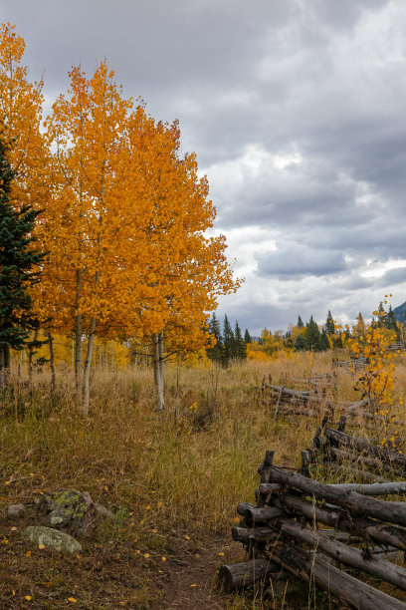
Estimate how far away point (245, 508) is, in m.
5.367
